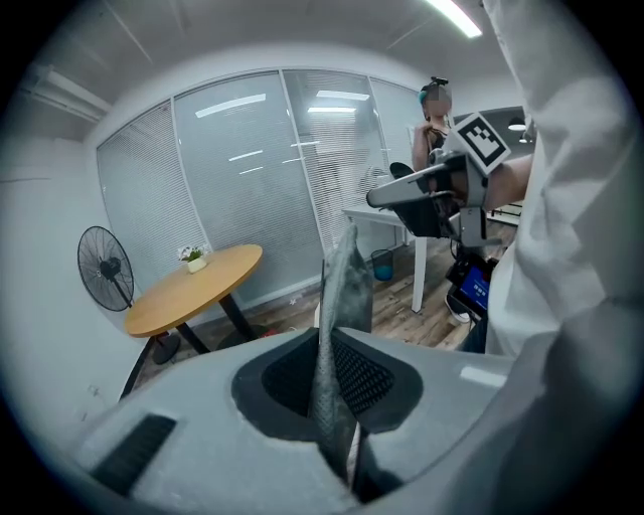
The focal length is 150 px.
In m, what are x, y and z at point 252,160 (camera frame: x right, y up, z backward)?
(-0.641, 0.851, -1.191)

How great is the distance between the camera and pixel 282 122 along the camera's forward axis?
116.3 centimetres

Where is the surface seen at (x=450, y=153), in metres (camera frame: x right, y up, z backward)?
(0.149, 0.117, -0.126)

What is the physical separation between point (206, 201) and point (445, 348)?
7.210 ft

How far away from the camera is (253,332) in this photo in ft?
3.042

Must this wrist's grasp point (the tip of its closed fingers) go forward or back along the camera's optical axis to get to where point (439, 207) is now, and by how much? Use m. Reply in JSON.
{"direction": "forward", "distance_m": 0.071}

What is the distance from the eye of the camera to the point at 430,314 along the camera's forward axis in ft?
3.327

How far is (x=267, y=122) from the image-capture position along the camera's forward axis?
3.669ft

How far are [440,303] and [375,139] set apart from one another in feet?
6.278

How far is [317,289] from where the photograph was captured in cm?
169.6

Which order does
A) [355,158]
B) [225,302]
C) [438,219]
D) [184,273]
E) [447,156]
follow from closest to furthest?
[447,156] → [438,219] → [225,302] → [184,273] → [355,158]

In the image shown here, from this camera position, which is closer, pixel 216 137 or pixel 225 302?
pixel 225 302

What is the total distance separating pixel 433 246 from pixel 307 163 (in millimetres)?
1983

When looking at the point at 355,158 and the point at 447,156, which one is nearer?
the point at 447,156

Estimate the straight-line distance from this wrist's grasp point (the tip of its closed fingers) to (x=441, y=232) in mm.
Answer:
211

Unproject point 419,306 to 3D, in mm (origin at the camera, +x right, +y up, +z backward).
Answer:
(777, -428, -1061)

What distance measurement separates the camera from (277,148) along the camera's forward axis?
1234mm

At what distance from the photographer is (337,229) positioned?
1.712m

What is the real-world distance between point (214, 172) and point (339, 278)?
157.2cm

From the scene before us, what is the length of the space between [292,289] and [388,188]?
5.517 feet

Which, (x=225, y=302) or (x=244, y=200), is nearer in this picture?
(x=225, y=302)

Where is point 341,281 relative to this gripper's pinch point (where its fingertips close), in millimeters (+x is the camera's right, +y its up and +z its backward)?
(8, 30, -16)

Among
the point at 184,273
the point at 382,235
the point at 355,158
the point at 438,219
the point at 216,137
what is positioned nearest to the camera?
the point at 438,219

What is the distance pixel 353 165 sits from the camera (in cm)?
154.8

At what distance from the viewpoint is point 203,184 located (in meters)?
1.096

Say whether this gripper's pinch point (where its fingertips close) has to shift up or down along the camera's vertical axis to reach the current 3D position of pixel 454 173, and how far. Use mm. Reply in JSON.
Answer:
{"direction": "up", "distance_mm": 145}

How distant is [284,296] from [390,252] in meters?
1.268
